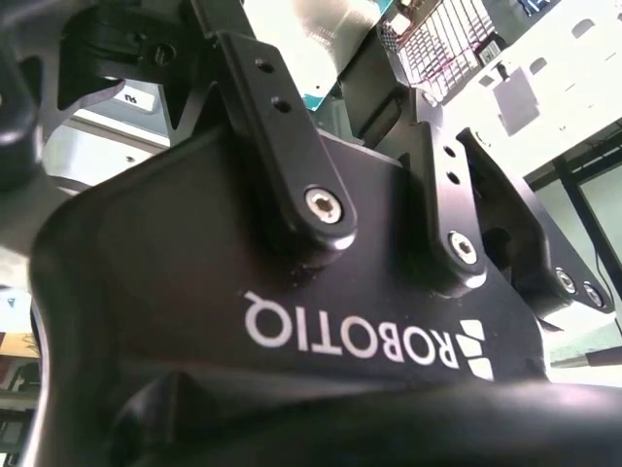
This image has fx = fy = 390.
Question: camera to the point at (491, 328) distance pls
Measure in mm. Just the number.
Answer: 87

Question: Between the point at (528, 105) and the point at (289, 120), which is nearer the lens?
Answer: point at (289, 120)

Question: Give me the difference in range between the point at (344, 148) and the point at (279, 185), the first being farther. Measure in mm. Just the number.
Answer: 27

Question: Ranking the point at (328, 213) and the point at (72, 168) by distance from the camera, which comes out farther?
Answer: point at (72, 168)

